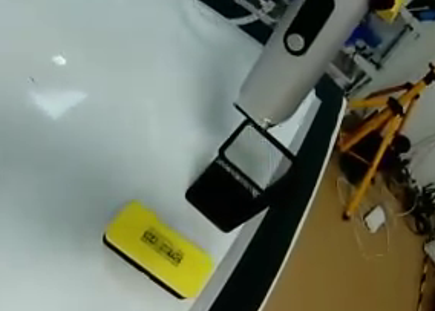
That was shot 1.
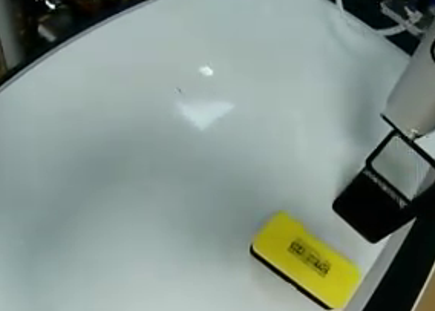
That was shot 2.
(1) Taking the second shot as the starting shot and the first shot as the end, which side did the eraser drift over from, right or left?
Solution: Right
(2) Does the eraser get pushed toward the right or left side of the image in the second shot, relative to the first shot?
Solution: Right
